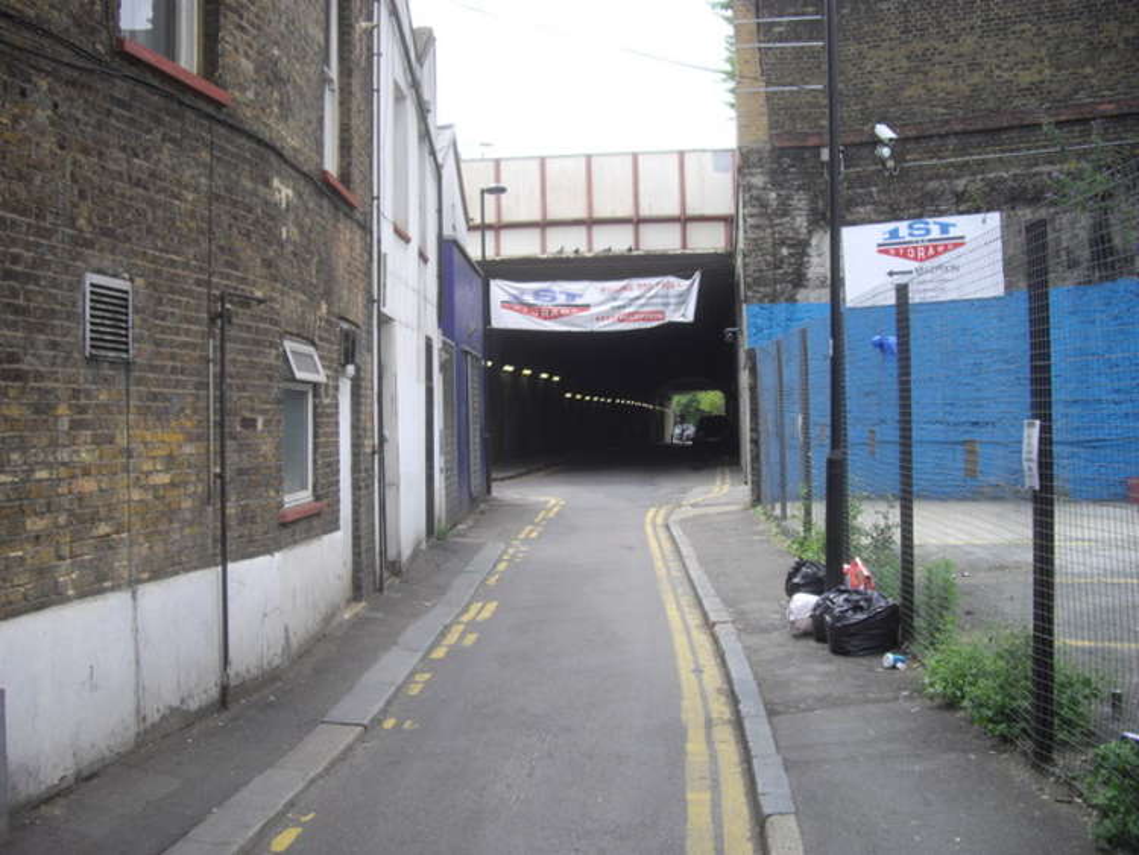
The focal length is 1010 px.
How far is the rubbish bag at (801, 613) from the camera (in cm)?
859.4
